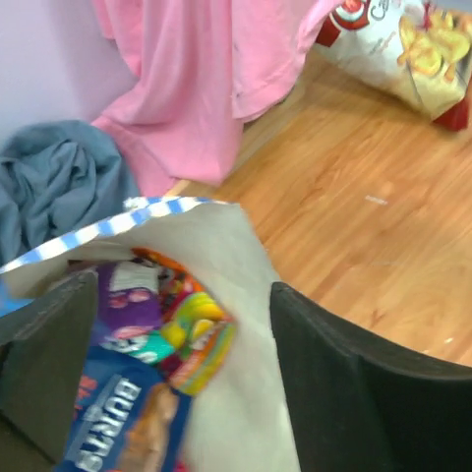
Is it false that the dark blue packet at (113, 428) sits right of the photo's centre?
A: no B: yes
B

To centre the dark blue packet at (113, 428) in a zoomed-in view, which direction should the view window pan, left or right?
A: left B: right
A

Were the photo reflected across its vertical midline, where would the purple packet at (129, 300) end up, right or left?
A: left B: right
B

